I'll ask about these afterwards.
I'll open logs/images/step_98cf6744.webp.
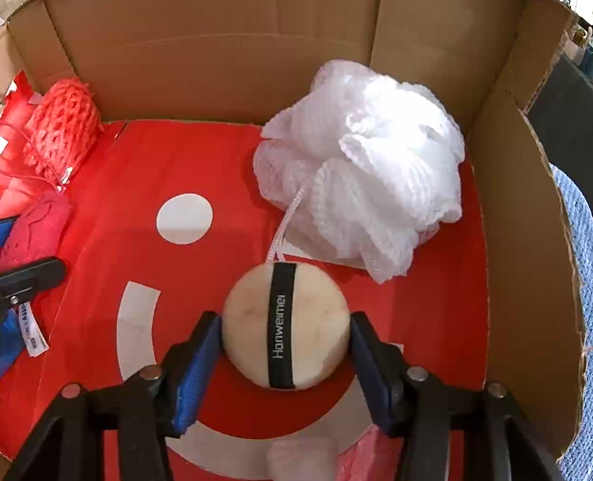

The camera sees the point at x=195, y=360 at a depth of 3.2 inches.
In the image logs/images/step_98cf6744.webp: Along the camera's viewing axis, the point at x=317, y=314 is 4.3 inches out.
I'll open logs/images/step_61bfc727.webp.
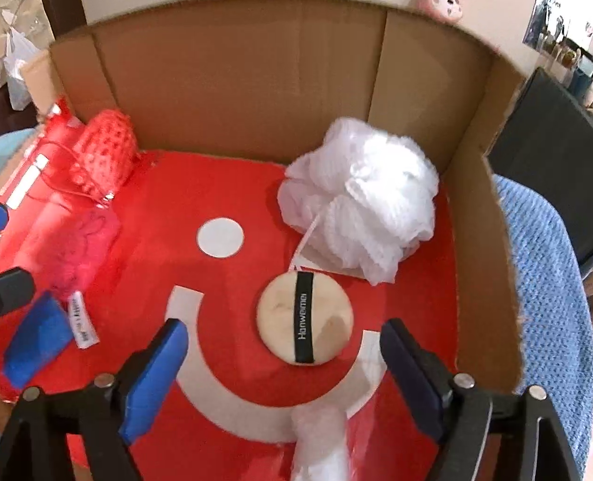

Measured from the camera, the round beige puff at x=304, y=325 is 5.8 inches away.
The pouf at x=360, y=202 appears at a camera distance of 5.6 inches.
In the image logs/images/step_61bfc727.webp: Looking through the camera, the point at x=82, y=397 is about 2.2 inches away.
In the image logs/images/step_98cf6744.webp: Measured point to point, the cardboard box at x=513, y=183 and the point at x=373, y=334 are 3.4 inches apart.
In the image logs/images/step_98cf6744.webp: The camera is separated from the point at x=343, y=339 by 4.3 inches.
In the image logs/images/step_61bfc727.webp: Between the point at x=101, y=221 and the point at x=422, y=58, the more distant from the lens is the point at x=101, y=221.
